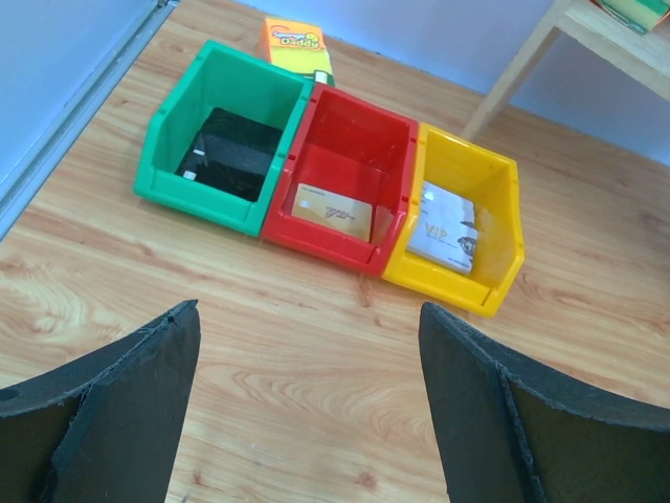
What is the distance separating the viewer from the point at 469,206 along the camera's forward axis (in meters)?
0.54

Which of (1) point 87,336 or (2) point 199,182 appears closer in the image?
(1) point 87,336

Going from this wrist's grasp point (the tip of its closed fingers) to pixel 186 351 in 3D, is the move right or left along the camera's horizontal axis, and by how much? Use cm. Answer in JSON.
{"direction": "left", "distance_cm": 3.3}

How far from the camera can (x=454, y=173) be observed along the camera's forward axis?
20.85 inches

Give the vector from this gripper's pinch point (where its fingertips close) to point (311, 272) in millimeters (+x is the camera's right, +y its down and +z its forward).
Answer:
(-15, 2, 297)

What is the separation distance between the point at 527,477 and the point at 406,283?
366mm

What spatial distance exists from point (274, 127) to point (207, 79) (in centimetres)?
9.0

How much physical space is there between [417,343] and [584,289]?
0.822 feet

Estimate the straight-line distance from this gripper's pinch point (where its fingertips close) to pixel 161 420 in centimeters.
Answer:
5.8

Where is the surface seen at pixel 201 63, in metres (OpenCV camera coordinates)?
(-0.134, -0.189, 0.448)

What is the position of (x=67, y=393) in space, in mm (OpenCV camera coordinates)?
(-43, 23, 70)

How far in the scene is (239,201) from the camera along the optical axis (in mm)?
407

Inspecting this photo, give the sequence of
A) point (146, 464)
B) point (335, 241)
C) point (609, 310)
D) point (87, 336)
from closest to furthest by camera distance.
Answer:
point (146, 464), point (87, 336), point (335, 241), point (609, 310)

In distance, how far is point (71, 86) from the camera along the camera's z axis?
481 mm

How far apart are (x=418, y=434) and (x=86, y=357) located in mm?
351

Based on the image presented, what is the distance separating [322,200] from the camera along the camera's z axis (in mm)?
492

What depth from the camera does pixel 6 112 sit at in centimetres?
39.6

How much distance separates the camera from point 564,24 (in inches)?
17.05

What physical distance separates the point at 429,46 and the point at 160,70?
1.319 ft

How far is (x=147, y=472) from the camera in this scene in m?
0.10

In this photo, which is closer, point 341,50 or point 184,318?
point 184,318

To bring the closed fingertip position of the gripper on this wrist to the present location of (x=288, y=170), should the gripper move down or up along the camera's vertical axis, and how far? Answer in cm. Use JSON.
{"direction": "up", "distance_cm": 9.1}

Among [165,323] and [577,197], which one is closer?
[165,323]

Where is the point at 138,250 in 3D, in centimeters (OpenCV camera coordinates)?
(-17.8, 0.0, 40.2)

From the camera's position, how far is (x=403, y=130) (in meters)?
0.50

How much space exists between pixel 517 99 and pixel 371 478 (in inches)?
24.29

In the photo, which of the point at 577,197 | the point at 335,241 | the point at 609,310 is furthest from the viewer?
the point at 577,197
